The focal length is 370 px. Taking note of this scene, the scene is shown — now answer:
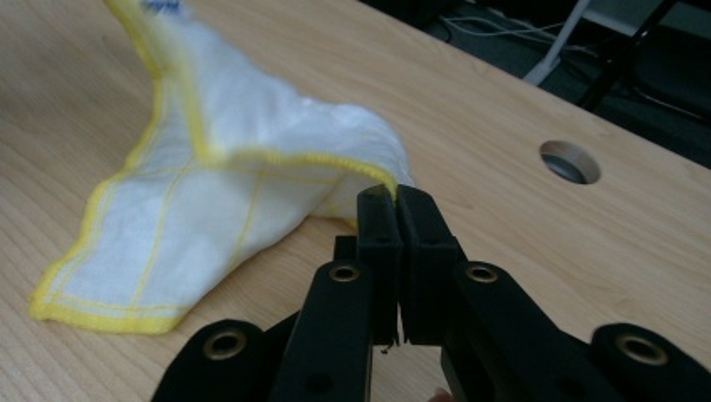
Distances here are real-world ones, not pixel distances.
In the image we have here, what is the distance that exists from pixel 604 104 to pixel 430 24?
33.28 inches

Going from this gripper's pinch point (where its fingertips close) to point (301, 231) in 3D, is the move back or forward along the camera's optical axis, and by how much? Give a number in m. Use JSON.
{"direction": "forward", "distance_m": 0.104}

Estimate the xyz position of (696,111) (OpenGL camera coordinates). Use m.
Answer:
(0.700, 0.183, -0.742)

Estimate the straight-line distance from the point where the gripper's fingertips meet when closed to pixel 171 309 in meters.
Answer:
0.122

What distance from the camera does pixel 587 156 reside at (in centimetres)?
30.2

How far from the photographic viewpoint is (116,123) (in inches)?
9.90

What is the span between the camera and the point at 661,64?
0.813m

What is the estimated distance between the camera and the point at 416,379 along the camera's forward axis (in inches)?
6.82

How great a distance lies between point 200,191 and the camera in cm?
19.6

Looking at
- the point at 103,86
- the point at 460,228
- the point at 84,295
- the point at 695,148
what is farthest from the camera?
the point at 695,148

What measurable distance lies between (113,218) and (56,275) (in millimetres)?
36

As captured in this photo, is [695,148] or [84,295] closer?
[84,295]

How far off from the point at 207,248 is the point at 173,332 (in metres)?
0.042

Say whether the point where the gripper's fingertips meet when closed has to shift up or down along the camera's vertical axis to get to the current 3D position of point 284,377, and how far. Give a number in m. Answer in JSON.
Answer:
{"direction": "down", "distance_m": 0.017}

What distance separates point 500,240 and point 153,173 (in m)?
0.215

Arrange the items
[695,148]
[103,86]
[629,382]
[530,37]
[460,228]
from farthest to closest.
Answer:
[530,37] > [695,148] > [103,86] > [460,228] > [629,382]

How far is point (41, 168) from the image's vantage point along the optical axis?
22.0cm

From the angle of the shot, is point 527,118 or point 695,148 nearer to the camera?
point 527,118

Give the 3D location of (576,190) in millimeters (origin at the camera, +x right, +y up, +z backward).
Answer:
(165, 8, -271)

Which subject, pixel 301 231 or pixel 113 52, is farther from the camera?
pixel 113 52

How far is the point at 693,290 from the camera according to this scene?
227 millimetres

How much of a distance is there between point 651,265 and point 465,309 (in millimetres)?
243

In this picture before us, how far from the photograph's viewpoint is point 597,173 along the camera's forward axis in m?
0.292

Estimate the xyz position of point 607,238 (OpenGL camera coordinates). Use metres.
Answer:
(0.171, -0.026, -0.245)

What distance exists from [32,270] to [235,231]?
0.101 metres

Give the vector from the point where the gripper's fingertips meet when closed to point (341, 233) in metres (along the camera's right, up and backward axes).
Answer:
(-0.017, -0.013, -0.107)

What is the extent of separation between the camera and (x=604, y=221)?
25.5 cm
